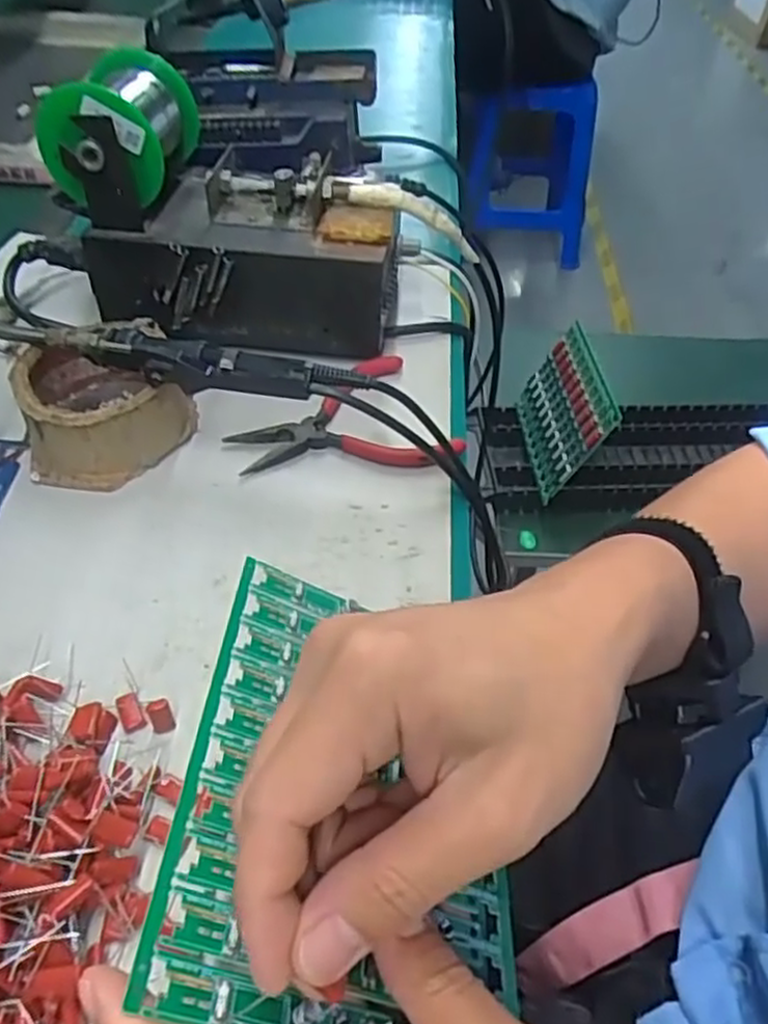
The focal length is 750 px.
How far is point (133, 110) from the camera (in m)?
0.409
